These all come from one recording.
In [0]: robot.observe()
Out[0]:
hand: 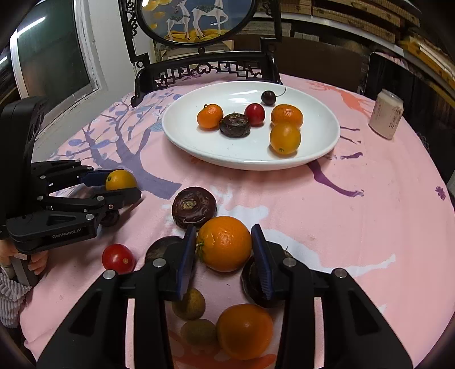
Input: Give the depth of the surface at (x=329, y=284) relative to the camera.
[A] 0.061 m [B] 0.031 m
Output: A
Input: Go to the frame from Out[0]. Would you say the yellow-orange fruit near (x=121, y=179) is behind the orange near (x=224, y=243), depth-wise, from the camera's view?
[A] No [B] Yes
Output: B
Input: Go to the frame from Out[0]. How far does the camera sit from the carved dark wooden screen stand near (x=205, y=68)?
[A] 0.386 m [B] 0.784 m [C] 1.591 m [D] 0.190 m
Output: A
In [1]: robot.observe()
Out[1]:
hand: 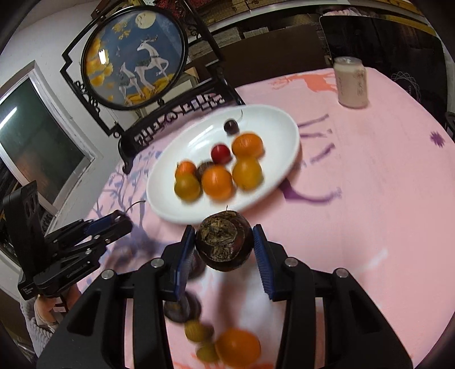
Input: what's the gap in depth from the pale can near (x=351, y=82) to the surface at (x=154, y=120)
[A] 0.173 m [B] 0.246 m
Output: B
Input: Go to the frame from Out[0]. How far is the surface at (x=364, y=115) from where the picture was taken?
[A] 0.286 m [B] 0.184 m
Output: A
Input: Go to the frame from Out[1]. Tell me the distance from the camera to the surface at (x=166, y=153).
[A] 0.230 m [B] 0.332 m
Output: B
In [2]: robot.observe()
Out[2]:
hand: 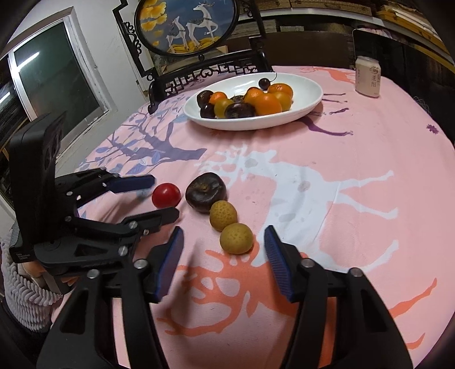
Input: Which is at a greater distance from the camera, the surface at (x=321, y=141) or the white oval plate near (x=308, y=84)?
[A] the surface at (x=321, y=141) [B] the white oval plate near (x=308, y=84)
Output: B
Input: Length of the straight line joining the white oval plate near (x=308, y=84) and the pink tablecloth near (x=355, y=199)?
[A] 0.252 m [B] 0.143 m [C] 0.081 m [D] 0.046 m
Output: A
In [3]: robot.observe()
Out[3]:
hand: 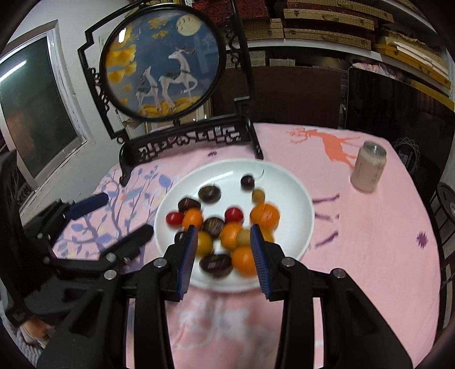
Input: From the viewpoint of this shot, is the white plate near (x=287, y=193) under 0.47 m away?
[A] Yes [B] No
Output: A
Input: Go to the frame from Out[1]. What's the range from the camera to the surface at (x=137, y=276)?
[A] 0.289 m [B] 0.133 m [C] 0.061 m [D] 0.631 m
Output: C
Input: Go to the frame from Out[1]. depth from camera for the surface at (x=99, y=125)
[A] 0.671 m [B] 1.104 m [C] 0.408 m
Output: C
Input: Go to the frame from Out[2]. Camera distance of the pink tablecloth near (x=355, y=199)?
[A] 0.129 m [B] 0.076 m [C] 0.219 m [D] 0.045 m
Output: A
